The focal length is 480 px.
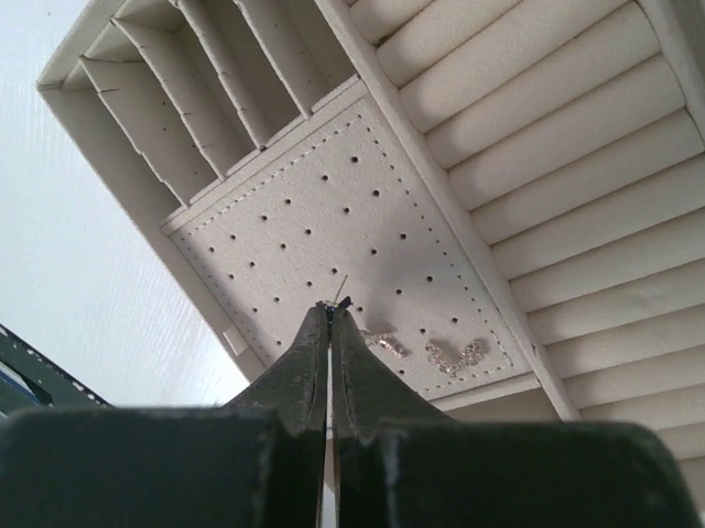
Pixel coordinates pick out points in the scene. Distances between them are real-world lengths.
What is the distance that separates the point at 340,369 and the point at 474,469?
6.7 cm

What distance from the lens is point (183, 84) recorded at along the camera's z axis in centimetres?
15.5

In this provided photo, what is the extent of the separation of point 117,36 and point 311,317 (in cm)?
11.3

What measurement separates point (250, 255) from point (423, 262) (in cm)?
6.4

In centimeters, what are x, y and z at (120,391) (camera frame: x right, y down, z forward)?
(-19.0, 10.4, 37.9)

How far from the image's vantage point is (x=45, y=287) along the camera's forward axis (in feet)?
1.159

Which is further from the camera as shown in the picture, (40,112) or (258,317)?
(40,112)

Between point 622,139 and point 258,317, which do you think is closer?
point 622,139

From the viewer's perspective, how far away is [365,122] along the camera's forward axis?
13.8cm

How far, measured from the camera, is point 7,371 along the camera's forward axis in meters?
0.428

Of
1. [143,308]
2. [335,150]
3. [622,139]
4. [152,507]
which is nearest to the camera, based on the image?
[152,507]

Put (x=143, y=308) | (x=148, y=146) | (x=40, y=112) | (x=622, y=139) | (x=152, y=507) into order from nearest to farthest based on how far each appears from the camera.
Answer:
(x=152, y=507) → (x=622, y=139) → (x=148, y=146) → (x=40, y=112) → (x=143, y=308)

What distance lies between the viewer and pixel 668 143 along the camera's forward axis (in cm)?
12.1

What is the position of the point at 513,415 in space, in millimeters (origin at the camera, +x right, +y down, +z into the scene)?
(56, 52, 166)

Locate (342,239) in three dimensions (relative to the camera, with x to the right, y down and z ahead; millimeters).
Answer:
(-4, -8, 158)

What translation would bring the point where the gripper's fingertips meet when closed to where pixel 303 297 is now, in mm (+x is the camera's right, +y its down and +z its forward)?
(-11, -5, 25)

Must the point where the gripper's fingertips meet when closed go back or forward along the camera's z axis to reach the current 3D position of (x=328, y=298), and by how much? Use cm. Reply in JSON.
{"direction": "forward", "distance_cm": 2.2}

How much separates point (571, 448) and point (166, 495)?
0.027 m

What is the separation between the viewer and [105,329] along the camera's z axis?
35.0cm

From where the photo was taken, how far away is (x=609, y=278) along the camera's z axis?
14.0cm

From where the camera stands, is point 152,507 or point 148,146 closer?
point 152,507

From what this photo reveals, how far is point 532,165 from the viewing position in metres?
0.134

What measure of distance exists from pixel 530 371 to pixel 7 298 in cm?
40.9

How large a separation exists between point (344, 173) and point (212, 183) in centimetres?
4.9

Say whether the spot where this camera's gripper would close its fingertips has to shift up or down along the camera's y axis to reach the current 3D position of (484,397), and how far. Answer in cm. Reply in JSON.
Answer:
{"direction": "down", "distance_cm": 2.8}

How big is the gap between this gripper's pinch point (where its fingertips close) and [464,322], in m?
0.044

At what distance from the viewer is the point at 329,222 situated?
15.7 cm
